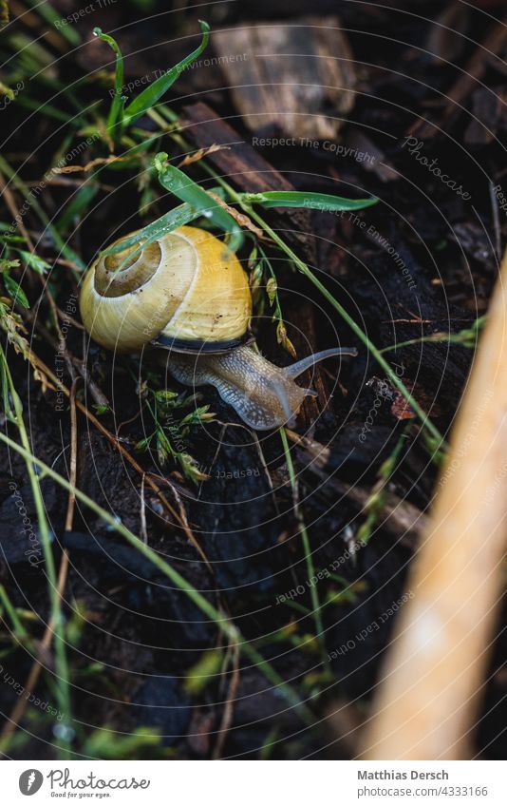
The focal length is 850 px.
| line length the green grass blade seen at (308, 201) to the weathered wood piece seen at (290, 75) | 3 centimetres |
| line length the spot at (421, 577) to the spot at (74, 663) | 4 centimetres |
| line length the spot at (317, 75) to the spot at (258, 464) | 6 centimetres |
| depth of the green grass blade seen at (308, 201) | 10 centimetres |
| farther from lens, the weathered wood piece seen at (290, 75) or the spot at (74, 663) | The weathered wood piece seen at (290, 75) |
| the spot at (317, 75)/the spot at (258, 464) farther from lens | The spot at (317, 75) |
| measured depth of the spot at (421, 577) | 10 centimetres |
